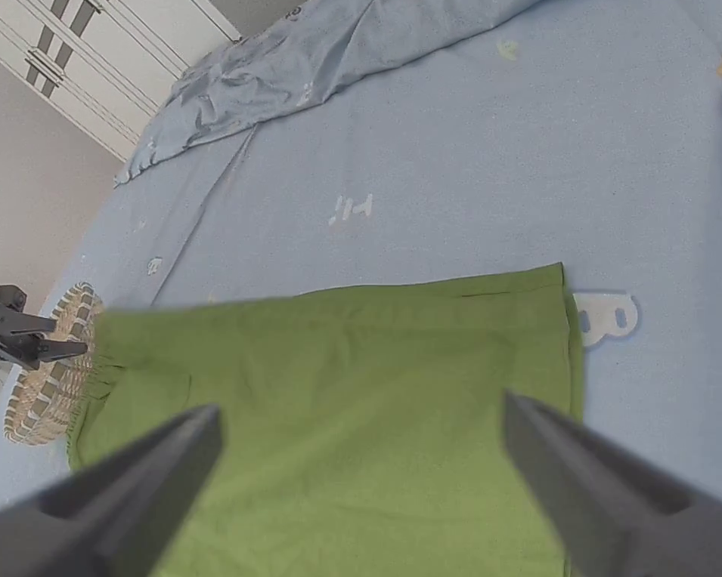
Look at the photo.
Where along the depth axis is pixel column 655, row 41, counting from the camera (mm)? Roughly 228 mm
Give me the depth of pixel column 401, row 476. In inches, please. Roughly 8.3 in
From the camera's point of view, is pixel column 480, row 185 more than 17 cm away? Yep
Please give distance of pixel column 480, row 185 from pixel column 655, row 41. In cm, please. Roughly 19.4 cm
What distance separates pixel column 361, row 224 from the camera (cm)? Roughly 34.2 cm
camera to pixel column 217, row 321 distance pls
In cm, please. Roughly 32.3 cm
